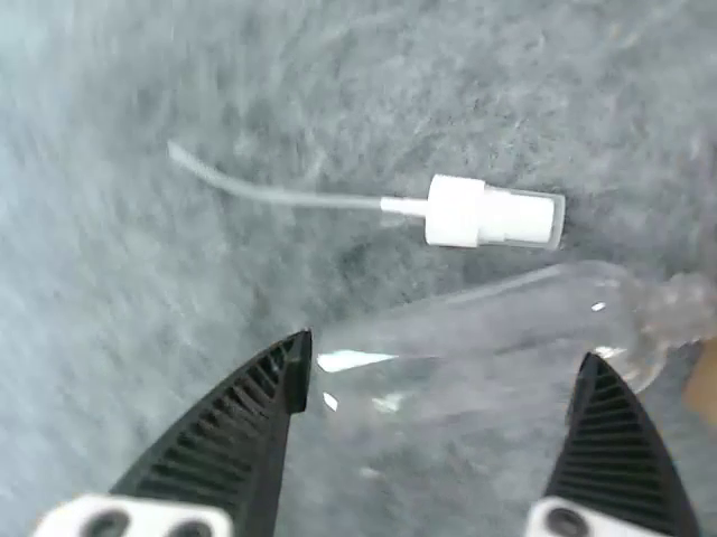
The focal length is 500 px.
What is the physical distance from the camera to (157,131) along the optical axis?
22.1 cm

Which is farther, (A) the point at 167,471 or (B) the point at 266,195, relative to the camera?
(B) the point at 266,195

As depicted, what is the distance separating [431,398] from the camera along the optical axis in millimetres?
178

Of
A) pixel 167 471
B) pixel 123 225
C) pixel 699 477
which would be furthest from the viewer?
pixel 123 225

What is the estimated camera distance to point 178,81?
0.719 feet

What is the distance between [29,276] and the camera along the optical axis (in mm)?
242

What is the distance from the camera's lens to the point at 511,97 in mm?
176

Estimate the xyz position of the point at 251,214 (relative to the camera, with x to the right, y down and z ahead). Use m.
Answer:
(-0.048, -0.022, 0.205)

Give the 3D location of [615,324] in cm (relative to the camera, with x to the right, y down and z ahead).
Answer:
(7.8, 1.8, 16.1)

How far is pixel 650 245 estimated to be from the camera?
159 millimetres

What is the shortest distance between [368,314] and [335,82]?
0.299ft

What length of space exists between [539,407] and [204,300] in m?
0.136

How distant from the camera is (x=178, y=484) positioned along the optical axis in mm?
84

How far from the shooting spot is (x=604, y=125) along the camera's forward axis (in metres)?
0.166

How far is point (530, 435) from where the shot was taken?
0.548 ft

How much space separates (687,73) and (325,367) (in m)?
0.157

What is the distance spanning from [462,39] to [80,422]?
22.9 cm

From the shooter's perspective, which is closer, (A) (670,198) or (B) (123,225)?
(A) (670,198)

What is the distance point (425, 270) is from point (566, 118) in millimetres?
70

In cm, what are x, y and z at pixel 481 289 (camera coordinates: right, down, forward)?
(3.9, 0.7, 17.4)

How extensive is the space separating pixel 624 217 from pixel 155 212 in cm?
18.4

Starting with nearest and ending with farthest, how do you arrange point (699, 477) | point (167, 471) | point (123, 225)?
1. point (167, 471)
2. point (699, 477)
3. point (123, 225)

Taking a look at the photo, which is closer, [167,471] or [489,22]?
[167,471]
